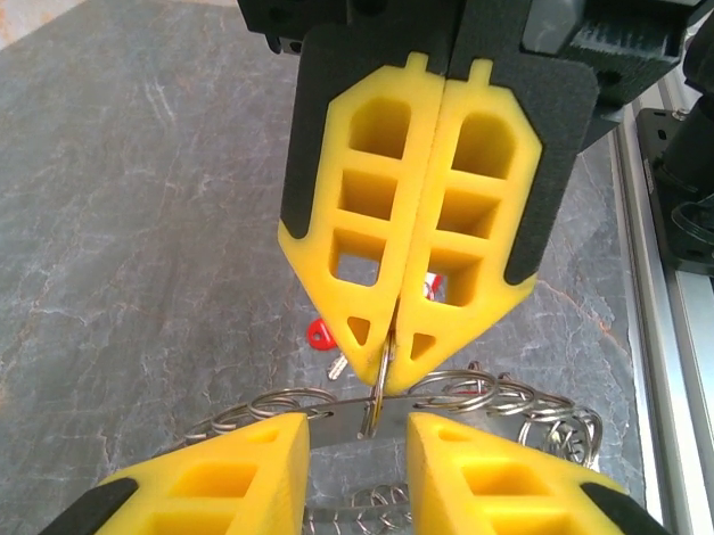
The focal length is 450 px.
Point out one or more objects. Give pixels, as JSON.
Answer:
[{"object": "red key tag", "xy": [320, 332]}]

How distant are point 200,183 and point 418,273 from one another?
1.095 feet

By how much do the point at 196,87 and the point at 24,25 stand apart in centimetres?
31.2

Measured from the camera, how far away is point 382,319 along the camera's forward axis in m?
0.09

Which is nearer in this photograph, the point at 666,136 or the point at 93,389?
the point at 93,389

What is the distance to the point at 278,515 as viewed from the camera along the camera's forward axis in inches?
2.52

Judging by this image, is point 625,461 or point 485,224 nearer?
point 485,224

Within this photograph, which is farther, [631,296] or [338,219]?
[631,296]

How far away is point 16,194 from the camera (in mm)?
372

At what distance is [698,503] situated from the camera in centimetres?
22.4

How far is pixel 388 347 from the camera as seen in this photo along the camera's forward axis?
0.297 ft

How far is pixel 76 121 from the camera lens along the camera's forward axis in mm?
441

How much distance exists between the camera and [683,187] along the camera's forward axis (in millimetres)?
348

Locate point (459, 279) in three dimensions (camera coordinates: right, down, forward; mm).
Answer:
(21, 2, 94)

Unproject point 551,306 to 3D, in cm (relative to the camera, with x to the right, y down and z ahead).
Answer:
(12.9, 2.6, 29.7)

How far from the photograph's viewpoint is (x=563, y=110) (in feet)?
0.25

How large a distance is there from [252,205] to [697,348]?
323 mm

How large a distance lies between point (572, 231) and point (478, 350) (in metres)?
0.13
